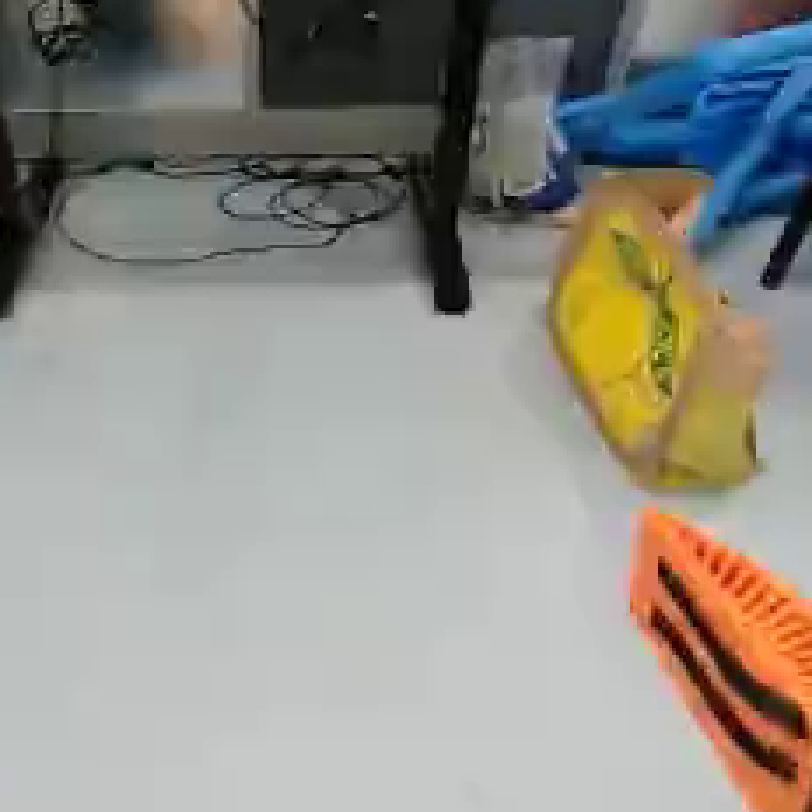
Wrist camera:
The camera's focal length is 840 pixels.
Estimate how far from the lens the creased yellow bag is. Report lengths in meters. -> 1.31
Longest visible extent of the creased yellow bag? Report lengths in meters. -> 0.52
